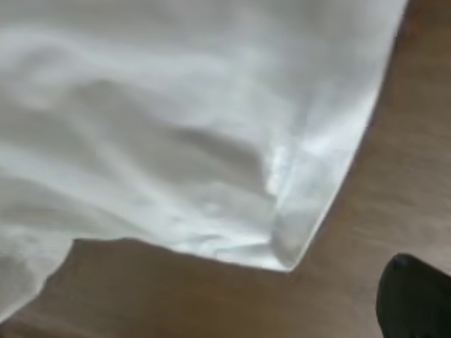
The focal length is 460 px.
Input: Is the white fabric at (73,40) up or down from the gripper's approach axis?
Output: Up.
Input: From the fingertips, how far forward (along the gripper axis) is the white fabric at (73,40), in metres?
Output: 0.068 m.
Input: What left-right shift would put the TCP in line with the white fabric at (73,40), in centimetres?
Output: Left by 3.0 cm.
